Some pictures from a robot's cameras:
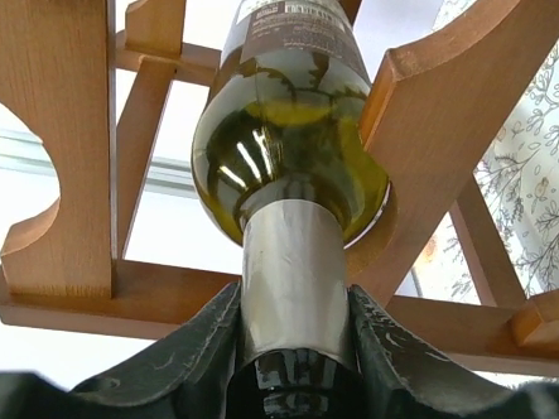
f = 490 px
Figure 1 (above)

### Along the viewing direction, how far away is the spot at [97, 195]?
15.5 centimetres

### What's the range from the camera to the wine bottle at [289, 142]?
15.5 centimetres

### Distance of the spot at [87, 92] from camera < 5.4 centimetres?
No

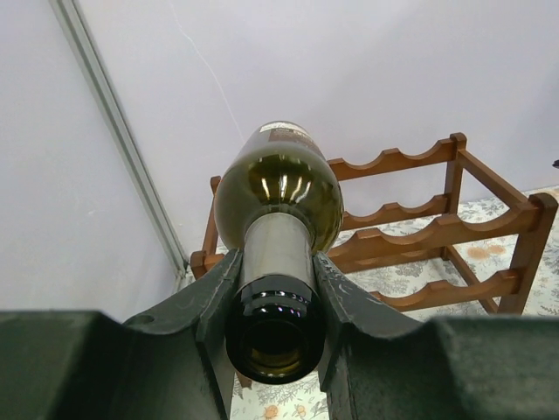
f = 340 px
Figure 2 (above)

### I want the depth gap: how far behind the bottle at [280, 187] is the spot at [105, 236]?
42.0 centimetres

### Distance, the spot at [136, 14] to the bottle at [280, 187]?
58.8 centimetres

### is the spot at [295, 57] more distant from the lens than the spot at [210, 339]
Yes

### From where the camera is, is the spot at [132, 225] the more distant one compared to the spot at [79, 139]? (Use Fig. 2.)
Yes

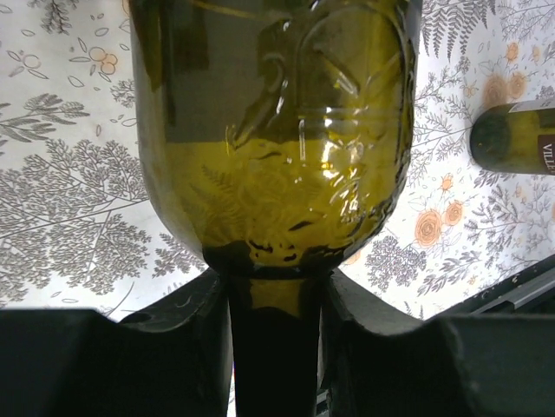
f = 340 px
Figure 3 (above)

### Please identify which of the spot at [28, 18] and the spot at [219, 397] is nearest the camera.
The spot at [219, 397]

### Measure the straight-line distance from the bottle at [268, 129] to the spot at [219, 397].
7.6 centimetres

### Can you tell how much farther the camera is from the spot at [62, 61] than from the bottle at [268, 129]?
13.0 centimetres

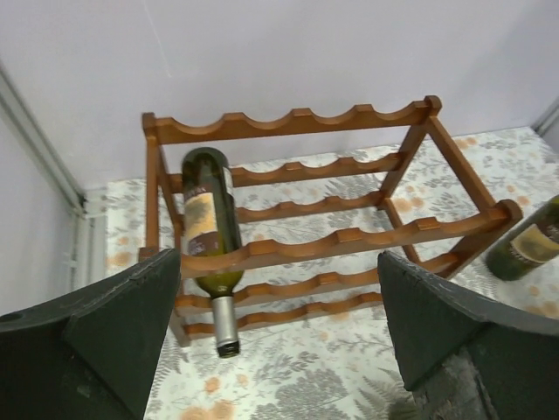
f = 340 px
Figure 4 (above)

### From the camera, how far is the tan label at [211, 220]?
44.5 centimetres

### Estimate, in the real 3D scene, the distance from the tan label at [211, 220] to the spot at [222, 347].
15.7 centimetres

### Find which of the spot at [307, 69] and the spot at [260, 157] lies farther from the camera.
The spot at [260, 157]

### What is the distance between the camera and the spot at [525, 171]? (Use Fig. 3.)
34.2 centimetres

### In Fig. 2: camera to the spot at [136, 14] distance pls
58.0 centimetres

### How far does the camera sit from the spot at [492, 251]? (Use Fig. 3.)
42.5 centimetres

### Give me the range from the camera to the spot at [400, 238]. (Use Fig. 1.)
17.0 centimetres

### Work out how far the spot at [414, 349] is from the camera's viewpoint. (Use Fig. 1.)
9.2 centimetres

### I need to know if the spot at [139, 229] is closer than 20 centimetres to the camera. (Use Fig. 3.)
No

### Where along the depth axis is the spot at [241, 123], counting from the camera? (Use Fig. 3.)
7.9 centimetres

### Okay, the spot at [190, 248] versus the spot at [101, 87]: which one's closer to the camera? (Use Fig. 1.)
The spot at [101, 87]

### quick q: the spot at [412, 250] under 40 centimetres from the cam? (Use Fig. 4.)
No

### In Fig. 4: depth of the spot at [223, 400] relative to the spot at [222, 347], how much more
9.8 centimetres

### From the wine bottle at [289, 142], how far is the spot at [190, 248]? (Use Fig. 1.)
37.8 centimetres

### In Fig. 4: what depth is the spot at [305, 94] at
65.4 centimetres

